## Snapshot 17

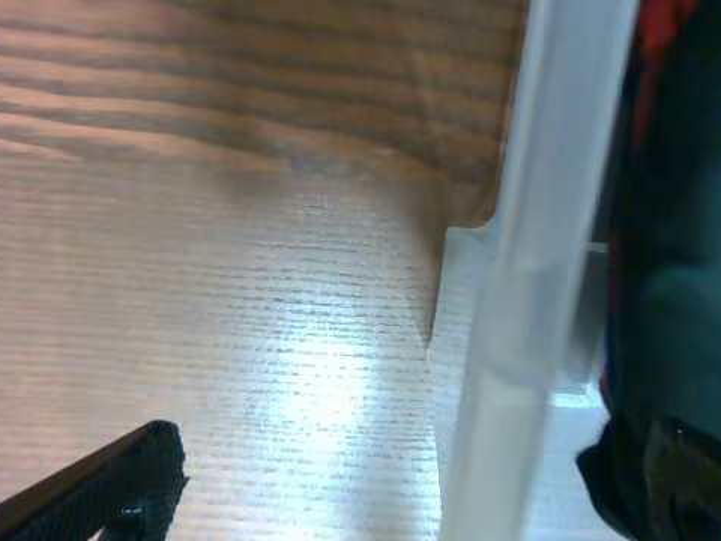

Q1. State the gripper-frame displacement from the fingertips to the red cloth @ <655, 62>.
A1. 69mm to the right, 65mm up, 71mm forward.

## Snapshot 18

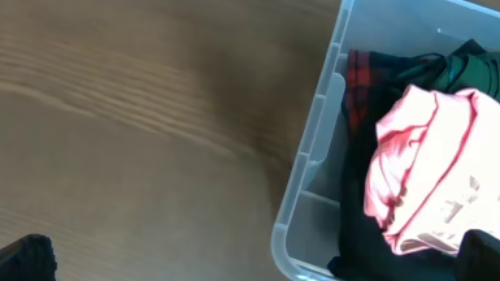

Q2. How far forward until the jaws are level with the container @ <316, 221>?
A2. 267mm.

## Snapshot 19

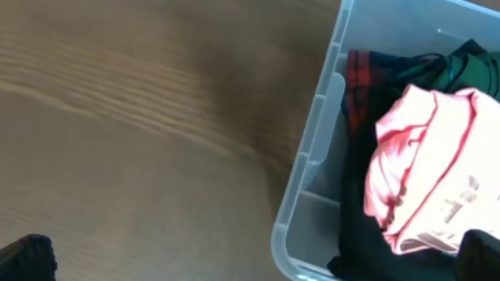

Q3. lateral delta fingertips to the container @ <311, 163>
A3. 54mm to the right.

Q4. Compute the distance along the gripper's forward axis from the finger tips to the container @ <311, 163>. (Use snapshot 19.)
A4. 222mm.

